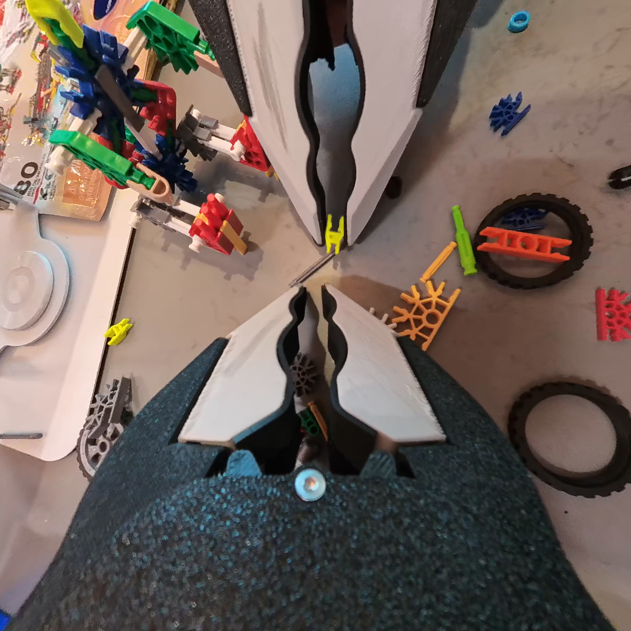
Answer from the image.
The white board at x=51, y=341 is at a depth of 20cm.
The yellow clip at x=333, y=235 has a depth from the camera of 14cm.
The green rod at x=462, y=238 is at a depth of 13cm.
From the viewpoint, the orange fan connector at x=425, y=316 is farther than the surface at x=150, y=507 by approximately 8cm.
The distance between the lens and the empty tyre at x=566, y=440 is 12cm.
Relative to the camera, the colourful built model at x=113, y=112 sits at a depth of 12cm.
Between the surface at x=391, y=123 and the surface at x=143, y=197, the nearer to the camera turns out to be the surface at x=391, y=123.
